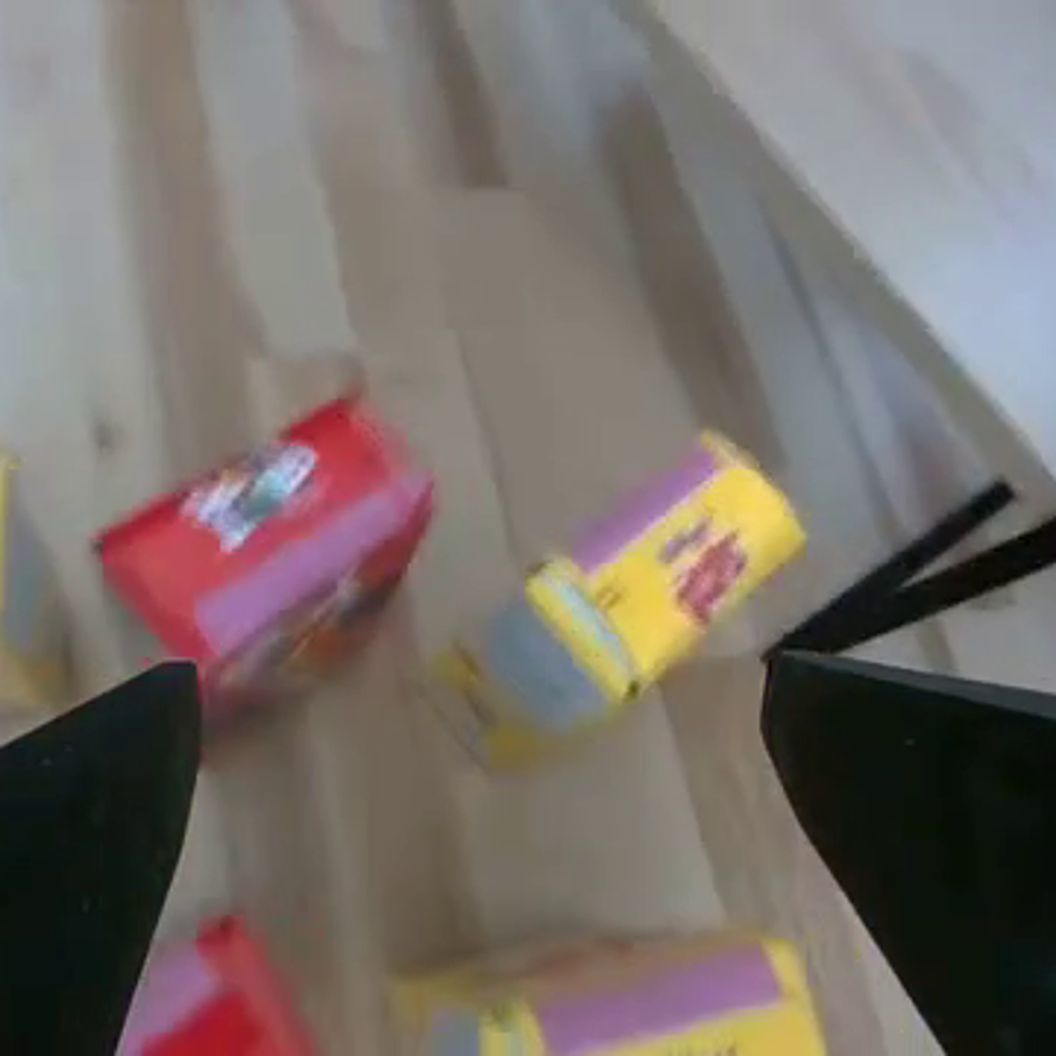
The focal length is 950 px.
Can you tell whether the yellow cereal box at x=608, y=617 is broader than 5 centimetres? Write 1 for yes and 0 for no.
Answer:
0
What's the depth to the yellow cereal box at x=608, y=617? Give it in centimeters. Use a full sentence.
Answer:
The depth of the yellow cereal box at x=608, y=617 is 22.8 centimetres.
